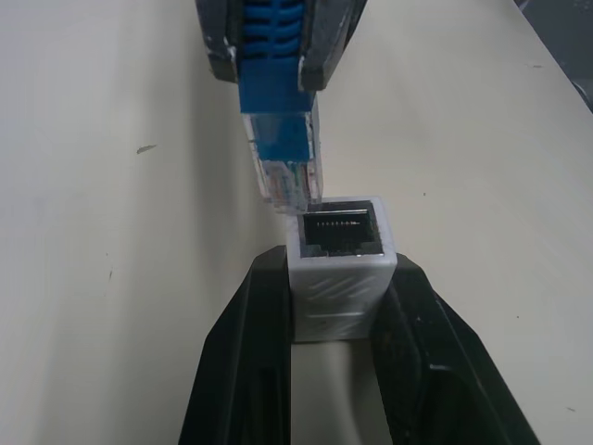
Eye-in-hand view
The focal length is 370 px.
the white coupler @ (339, 278)–the spot at (114, 222) distance: 7.2 centimeters
camera range to the white coupler @ (339, 278): 7.2 centimeters
closer one (the spot at (114, 222), the spot at (117, 428)): The spot at (117, 428)
farther of the spot at (91, 336) and the spot at (231, 188): The spot at (231, 188)
range to the spot at (323, 215): 7.6 centimeters
the spot at (393, 310) depth estimate: 7.1 centimeters
depth reading for the spot at (300, 370): 8.5 centimeters
d(the spot at (393, 310), the spot at (300, 370)): 2.9 centimeters
